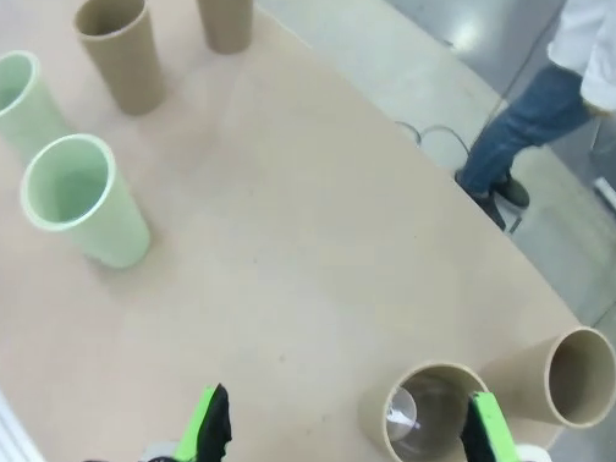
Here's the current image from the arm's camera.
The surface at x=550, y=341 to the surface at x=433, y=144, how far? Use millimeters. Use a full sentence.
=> The Euclidean distance from the surface at x=550, y=341 to the surface at x=433, y=144 measures 1390 mm.
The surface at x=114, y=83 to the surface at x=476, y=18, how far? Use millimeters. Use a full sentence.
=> The Euclidean distance from the surface at x=114, y=83 to the surface at x=476, y=18 measures 2037 mm.
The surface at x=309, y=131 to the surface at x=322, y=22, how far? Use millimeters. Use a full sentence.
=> The Euclidean distance from the surface at x=309, y=131 to the surface at x=322, y=22 measures 1510 mm.
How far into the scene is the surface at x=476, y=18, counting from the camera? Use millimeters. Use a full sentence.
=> By my estimate, the surface at x=476, y=18 is 1935 mm from the camera.
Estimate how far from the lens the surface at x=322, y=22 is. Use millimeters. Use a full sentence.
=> From where the picture was taken, the surface at x=322, y=22 is about 1815 mm away.
